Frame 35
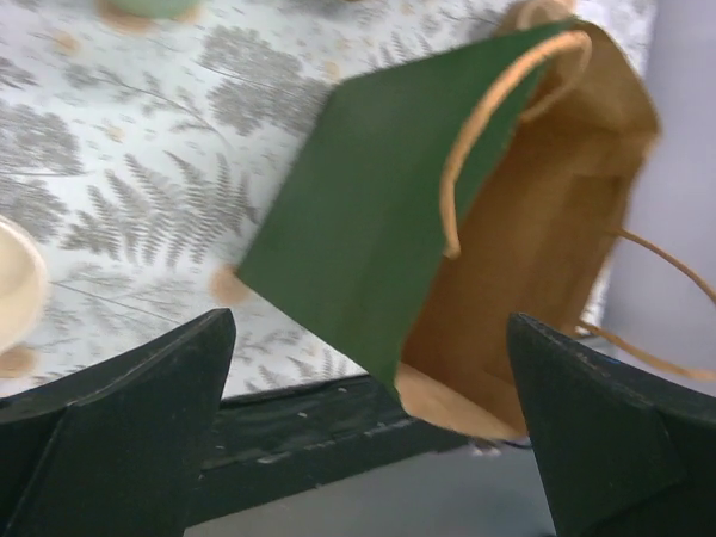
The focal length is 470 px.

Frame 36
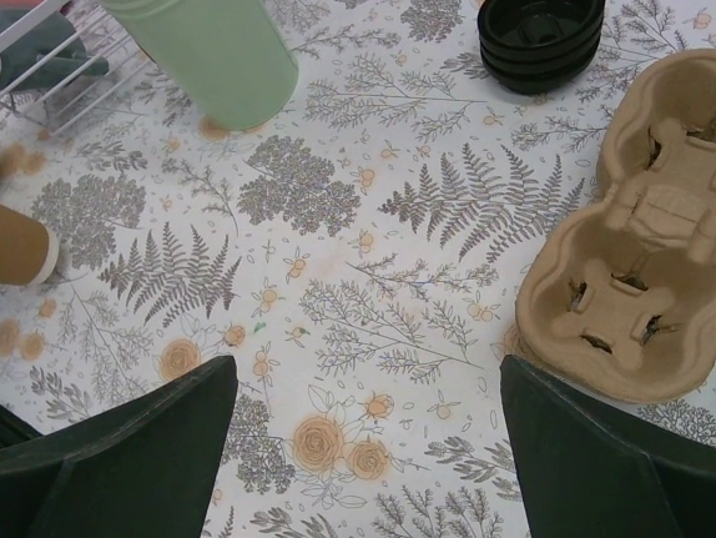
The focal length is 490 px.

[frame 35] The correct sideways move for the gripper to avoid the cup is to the right.
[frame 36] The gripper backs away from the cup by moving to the right.
